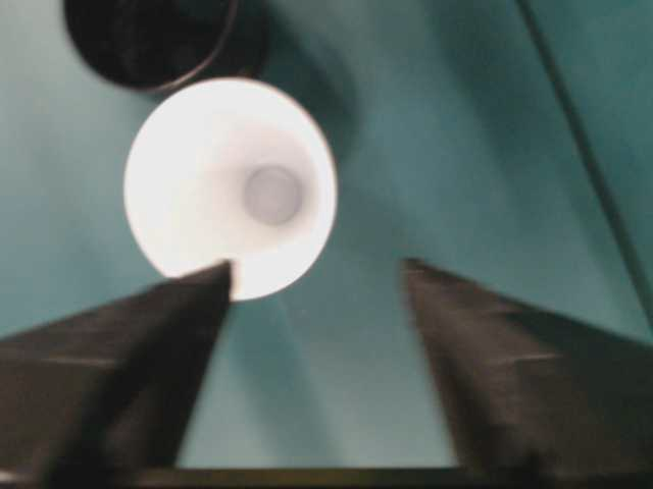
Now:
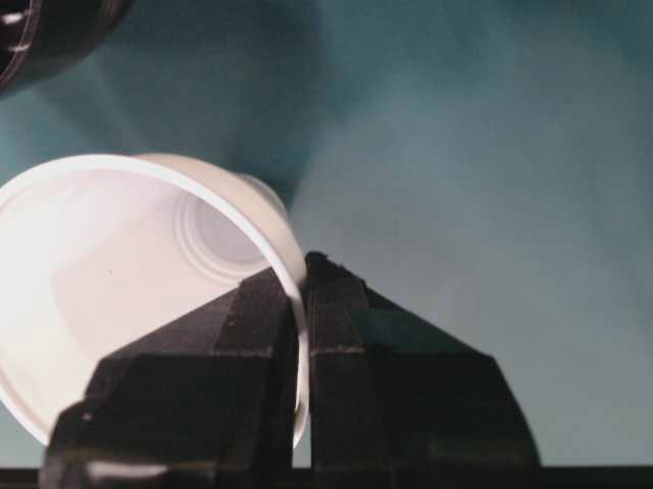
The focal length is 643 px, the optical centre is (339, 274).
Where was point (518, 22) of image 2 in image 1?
[475, 118]
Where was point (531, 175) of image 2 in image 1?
[483, 222]
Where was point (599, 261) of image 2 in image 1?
[532, 293]
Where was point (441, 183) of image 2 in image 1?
[420, 222]
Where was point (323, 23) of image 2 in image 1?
[353, 107]
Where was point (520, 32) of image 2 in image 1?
[477, 124]
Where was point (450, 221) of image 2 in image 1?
[425, 250]
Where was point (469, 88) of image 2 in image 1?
[443, 157]
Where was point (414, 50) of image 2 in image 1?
[409, 129]
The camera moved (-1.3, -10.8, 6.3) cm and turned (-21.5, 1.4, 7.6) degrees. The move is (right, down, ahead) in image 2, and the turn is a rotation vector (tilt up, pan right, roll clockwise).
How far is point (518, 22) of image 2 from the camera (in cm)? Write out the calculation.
In image 1: (475, 118)
Lens distortion: small
With the camera's turn undone = (475, 118) rotated by (21.5, -1.4, -7.6) degrees = (439, -197)
Parallax in y = -197 - 22 = -219 px
Pixels from centre = -197 - 274 = -471 px
Depth = (focal length * move down - pixels from centre * move ahead) / parallax = (643 * (-10.8) - (-471) * 6.3) / (-219) = (-6944.4 - (-2967.3)) / (-219) = -3977.1 / (-219) = 18.2 cm
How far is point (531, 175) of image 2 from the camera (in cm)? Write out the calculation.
In image 1: (483, 222)
Lens distortion: small
With the camera's turn undone = (483, 222) rotated by (21.5, -1.4, -7.6) degrees = (456, -60)
Parallax in y = -60 - 175 = -235 px
Pixels from centre = -60 - 274 = -334 px
Depth = (focal length * move down - pixels from centre * move ahead) / parallax = (643 * (-10.8) - (-334) * 6.3) / (-235) = (-6944.4 - (-2104.2)) / (-235) = -4840.2 / (-235) = 20.6 cm
